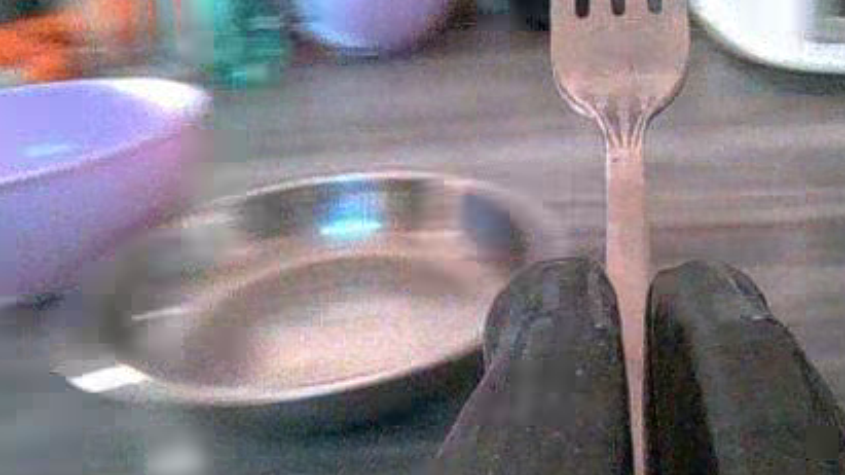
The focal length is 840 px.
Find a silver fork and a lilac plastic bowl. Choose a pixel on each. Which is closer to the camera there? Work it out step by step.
Silver fork: at (617, 64), depth ~ 12.5 cm
Lilac plastic bowl: at (358, 15), depth ~ 63.1 cm
Comparison: 12.5 < 63.1
Closer: silver fork
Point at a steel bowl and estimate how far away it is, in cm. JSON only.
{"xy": [317, 301], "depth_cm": 30.4}
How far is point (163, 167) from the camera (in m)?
0.309
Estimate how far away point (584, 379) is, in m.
0.071
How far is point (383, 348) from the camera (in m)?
0.277
